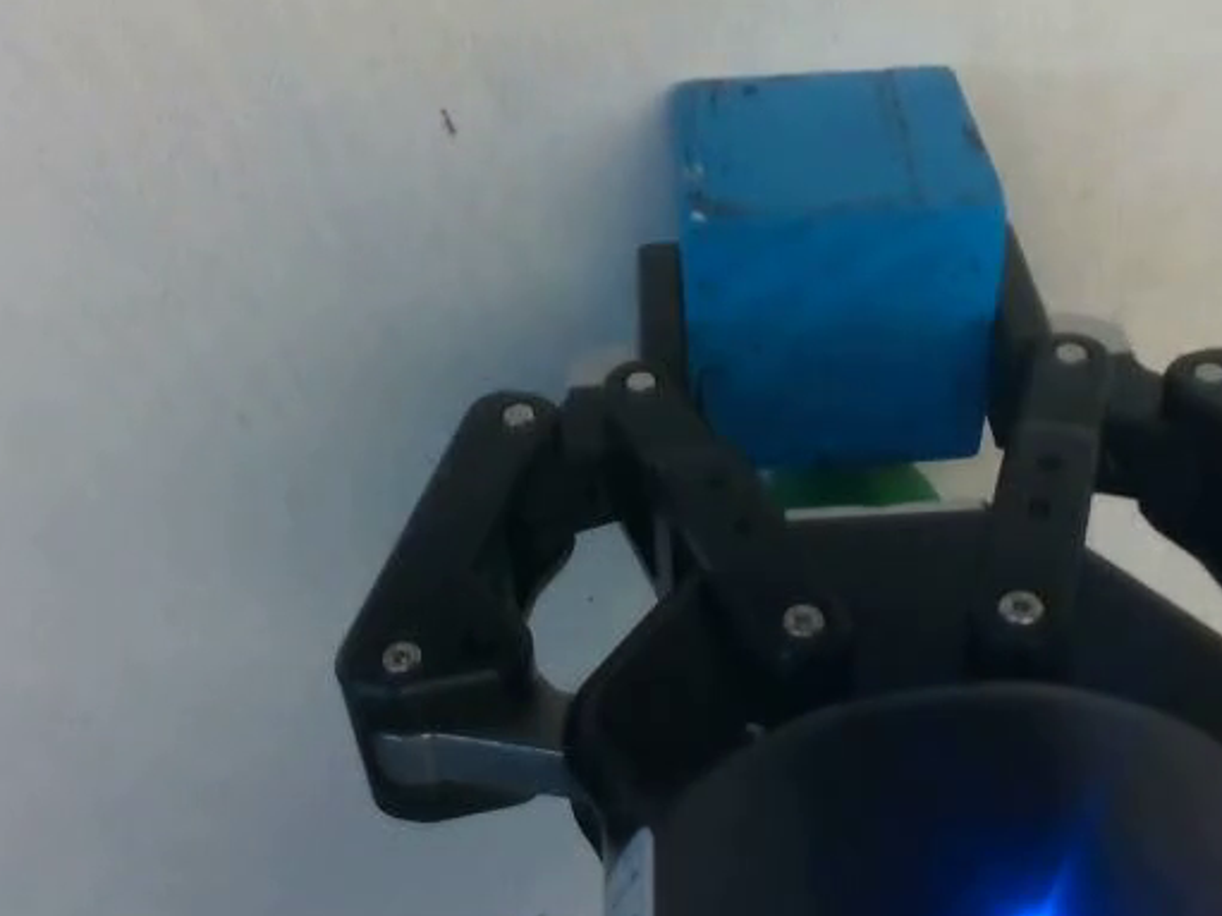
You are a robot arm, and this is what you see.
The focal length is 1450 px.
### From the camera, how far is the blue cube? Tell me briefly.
Looking through the camera, the blue cube is about 21.6 cm away.

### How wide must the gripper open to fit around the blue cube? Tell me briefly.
The real width of the blue cube is roughly 4.7 cm.

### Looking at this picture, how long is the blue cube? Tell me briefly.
The maximum extent of the blue cube is roughly 6.6 cm.

